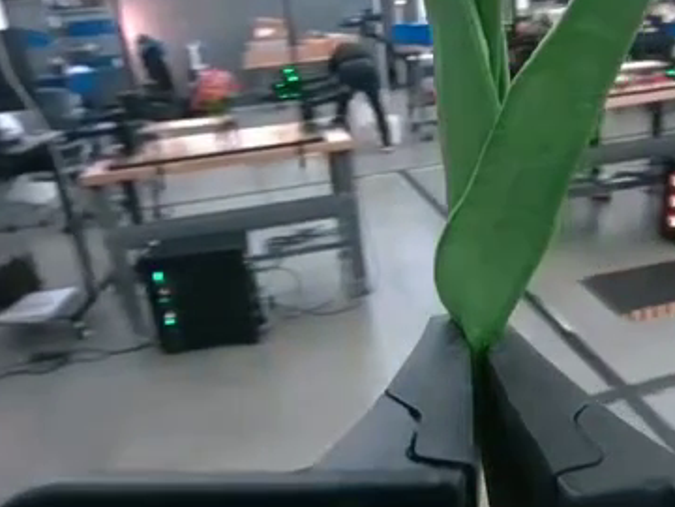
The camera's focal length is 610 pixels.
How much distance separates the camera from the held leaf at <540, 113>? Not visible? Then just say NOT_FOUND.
approximately 0.08 m
